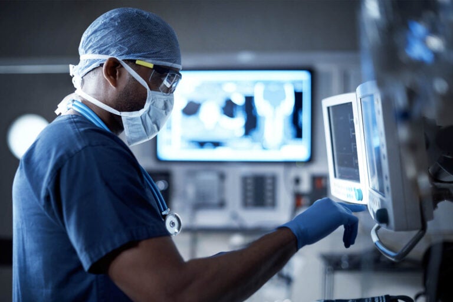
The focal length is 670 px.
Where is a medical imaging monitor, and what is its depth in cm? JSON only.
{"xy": [240, 117], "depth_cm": 317.3}
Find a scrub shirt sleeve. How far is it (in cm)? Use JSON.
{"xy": [105, 203], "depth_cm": 123.7}
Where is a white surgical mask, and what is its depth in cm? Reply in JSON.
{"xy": [141, 117], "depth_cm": 155.0}
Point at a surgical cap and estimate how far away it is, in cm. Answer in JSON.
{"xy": [129, 39], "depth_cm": 149.2}
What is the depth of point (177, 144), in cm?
323.7
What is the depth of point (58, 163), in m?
1.263
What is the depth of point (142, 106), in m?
1.527
